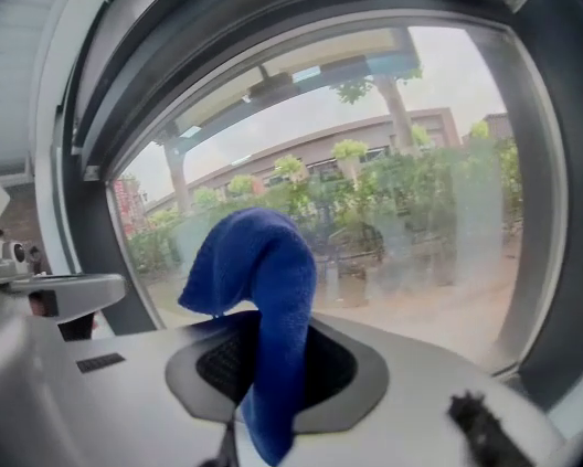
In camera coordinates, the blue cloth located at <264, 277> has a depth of 7.8 centimetres.
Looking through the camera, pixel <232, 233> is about 8.4 centimetres away.
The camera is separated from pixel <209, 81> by 15.7 centimetres.
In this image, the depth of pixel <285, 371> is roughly 7.2 centimetres.
